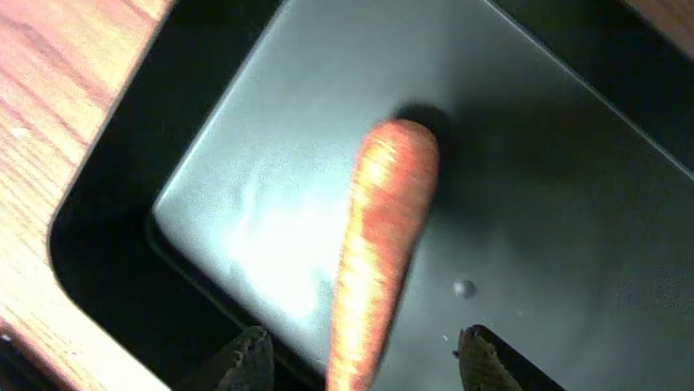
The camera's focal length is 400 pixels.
Which lies at the greater depth: point (x=218, y=181) or point (x=663, y=123)?
A. point (x=663, y=123) B. point (x=218, y=181)

B.

Can you tell how far point (x=255, y=248) is from the camera?
A. 8.9 cm B. 33.7 cm C. 65.4 cm D. 17.4 cm

D.

How far does the camera sit from point (x=319, y=61)?
A. 30.1 cm B. 15.1 cm C. 59.9 cm

B.

